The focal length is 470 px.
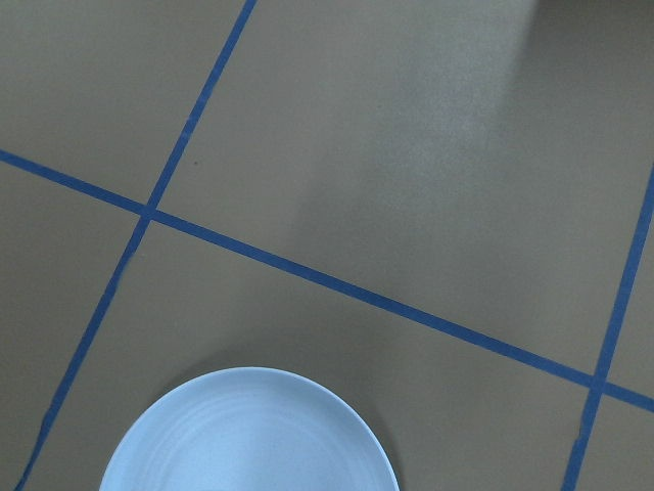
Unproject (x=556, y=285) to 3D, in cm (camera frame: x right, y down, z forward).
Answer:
(19.1, 3.5, 39.5)

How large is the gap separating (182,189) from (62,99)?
5.94 inches

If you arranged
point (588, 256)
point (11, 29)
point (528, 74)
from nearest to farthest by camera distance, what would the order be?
point (588, 256), point (528, 74), point (11, 29)

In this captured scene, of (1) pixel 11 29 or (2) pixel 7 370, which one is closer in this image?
(2) pixel 7 370

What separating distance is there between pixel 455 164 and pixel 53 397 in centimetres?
39.7

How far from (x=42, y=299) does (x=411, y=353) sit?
0.321 meters

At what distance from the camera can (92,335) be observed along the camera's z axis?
404 mm

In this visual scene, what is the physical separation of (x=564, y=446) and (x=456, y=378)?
9.7cm

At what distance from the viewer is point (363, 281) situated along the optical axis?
1.322 ft

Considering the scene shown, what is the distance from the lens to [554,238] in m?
0.402

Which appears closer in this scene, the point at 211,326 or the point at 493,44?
the point at 211,326

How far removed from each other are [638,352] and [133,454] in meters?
0.411

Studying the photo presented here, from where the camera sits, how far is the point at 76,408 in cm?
39.3

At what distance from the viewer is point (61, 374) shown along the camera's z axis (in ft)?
1.306

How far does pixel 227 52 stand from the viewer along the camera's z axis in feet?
1.474

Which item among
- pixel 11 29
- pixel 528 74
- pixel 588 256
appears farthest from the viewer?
pixel 11 29

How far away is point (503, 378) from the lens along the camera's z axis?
0.383 m

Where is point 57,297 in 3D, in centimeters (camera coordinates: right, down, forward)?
(-23.6, 4.6, 41.1)

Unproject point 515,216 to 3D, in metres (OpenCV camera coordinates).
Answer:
(0.161, -0.024, 0.407)

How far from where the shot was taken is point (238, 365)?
0.395 meters

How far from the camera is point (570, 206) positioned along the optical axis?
1.335 ft

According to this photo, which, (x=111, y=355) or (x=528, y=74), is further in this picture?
(x=528, y=74)
